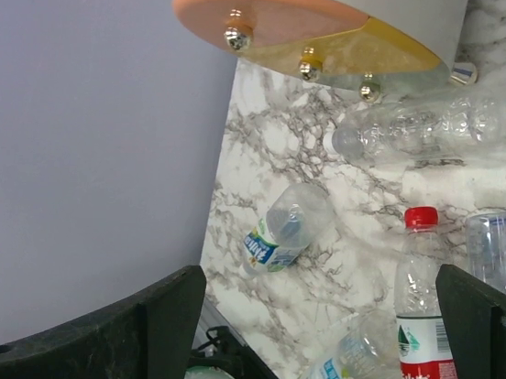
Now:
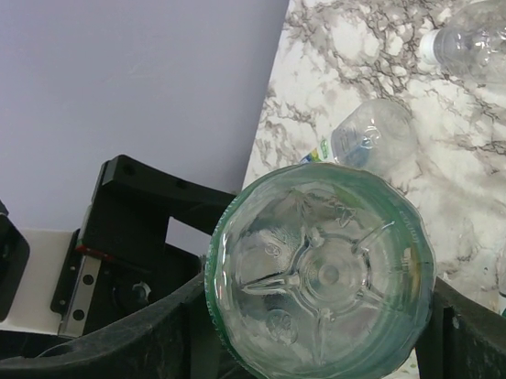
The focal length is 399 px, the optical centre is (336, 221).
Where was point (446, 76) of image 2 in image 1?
[348, 161]
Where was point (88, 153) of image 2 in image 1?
[52, 253]
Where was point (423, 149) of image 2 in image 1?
[339, 218]
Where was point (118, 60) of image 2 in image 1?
[81, 171]
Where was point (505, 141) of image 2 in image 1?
[393, 204]
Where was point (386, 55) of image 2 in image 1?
[304, 149]
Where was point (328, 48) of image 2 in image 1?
[261, 147]
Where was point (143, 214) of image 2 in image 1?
moved
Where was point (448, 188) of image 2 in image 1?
[360, 245]
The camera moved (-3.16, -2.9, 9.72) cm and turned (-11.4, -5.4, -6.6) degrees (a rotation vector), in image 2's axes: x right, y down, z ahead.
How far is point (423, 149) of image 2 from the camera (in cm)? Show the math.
In image 1: (339, 218)
Lens distortion: small
Without the rotation = (339, 218) rotated by (11.4, 5.4, 6.6) degrees = (382, 140)
Disparity in x = 382 - 423 = -41 px
Pixels from centre = 382 - 336 = 46 px
Depth = (focal length · move right - pixels from centre · move ahead) / disparity = (399 · (-3.16) - 46 · 9.72) / (-41) = (-1260.84 - 447.12) / (-41) = -1707.96 / (-41) = 41.7 cm
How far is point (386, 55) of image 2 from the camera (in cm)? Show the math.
In image 1: (304, 149)
Lens distortion: small
Without the rotation = (304, 149) rotated by (11.4, 5.4, 6.6) degrees = (355, 62)
Disparity in x = 355 - 386 = -31 px
Pixels from centre = 355 - 336 = 19 px
Depth = (focal length · move right - pixels from centre · move ahead) / disparity = (399 · (-3.16) - 19 · 9.72) / (-31) = (-1260.84 - 184.68) / (-31) = -1445.52 / (-31) = 46.6 cm
